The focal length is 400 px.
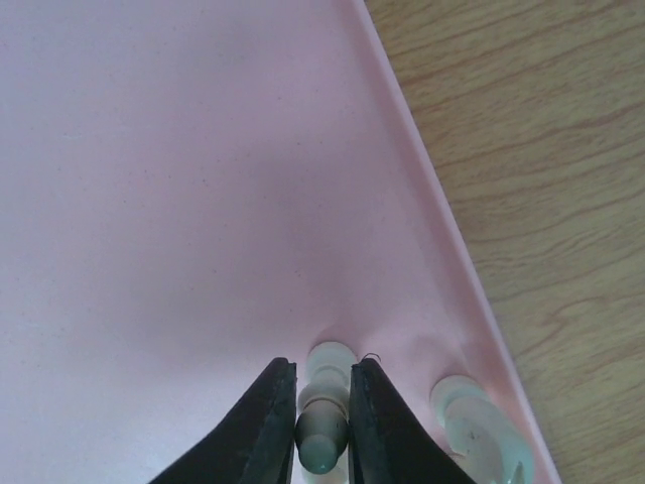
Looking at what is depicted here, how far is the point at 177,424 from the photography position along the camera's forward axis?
0.414 ft

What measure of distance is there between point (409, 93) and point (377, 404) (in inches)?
3.58

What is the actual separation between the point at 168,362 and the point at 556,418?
0.127m

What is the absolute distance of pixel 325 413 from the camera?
0.284 ft

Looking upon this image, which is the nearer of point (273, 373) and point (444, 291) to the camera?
point (273, 373)

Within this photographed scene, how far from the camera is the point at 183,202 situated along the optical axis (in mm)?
120

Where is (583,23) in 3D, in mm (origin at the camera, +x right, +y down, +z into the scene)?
(78, -65, 117)

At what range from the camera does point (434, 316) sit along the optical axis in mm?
122

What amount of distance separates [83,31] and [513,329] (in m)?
0.160

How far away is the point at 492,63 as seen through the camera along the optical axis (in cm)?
11.8

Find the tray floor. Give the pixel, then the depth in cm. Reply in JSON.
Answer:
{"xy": [181, 202], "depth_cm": 12.0}

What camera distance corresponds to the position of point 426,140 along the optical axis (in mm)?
120

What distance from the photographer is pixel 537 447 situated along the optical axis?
117mm

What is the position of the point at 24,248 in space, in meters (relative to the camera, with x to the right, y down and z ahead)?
(-0.093, 0.002, 0.122)

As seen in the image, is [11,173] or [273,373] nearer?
[273,373]

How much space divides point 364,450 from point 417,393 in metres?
0.059

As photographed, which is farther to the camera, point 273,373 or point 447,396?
point 447,396

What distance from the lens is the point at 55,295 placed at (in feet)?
0.403
